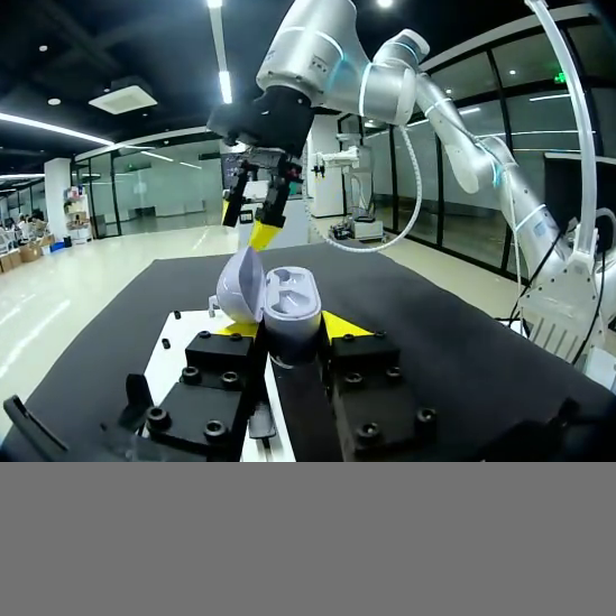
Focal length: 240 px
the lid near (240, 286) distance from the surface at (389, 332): 26.8 cm
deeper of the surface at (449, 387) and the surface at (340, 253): the surface at (340, 253)
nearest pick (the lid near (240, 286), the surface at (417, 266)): the lid near (240, 286)
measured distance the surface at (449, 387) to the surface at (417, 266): 231.5 cm
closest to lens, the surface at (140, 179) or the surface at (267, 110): the surface at (267, 110)
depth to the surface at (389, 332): 29.1 cm
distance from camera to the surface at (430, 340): 25.6 cm
